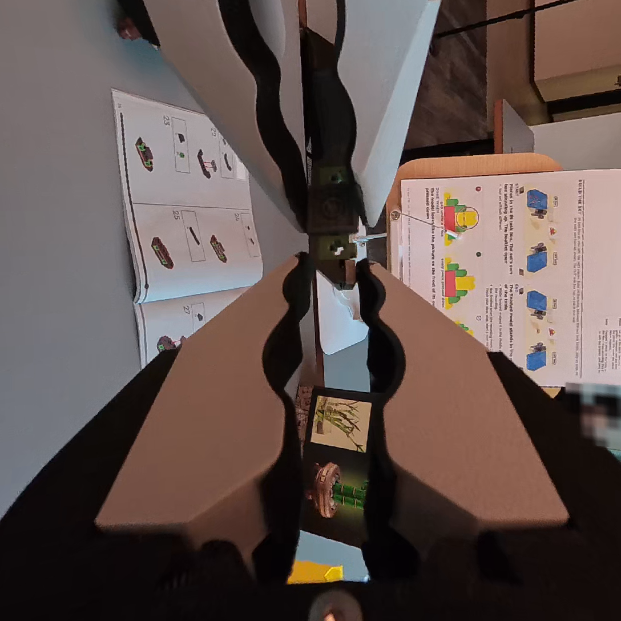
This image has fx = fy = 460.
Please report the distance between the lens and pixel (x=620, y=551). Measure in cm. 5.8 centimeters.
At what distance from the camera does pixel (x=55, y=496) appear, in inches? 2.8 inches.
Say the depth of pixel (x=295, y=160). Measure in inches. 5.2 inches.
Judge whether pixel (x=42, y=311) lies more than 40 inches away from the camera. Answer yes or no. No.
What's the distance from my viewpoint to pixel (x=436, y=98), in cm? 319.1 centimeters.
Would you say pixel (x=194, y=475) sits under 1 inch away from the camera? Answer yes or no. No.
